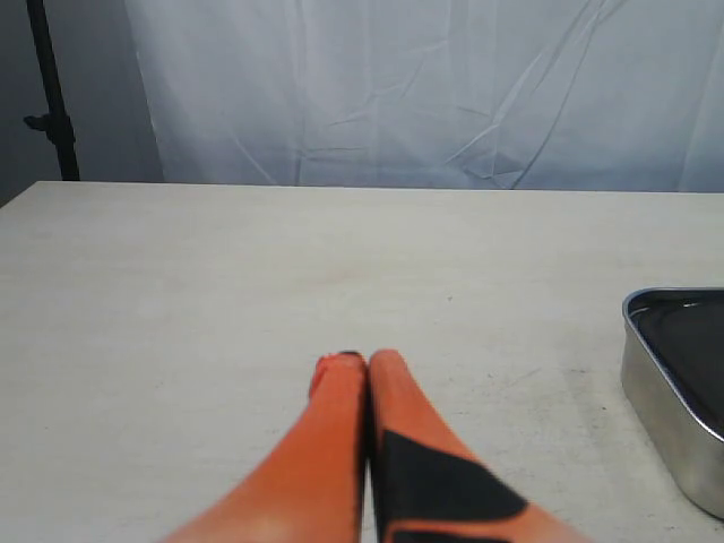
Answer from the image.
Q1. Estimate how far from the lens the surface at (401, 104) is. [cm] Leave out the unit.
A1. 71.1

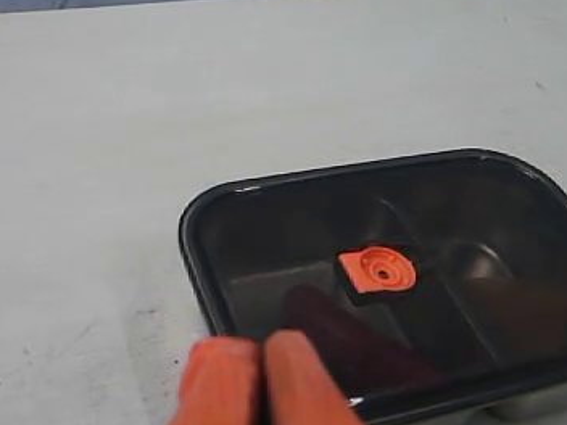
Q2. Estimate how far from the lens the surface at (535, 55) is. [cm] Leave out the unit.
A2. 70.4

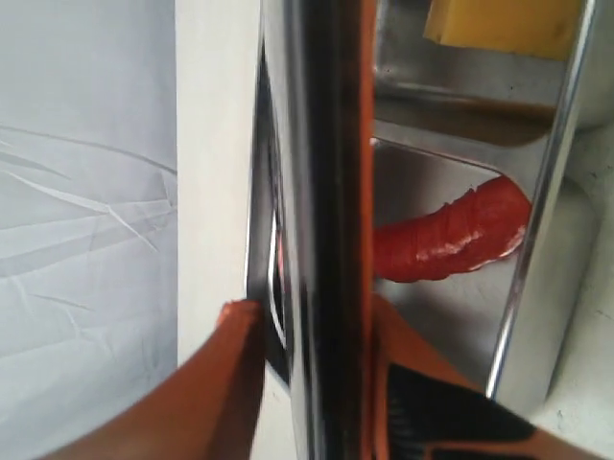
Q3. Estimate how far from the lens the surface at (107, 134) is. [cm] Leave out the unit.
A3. 54.8

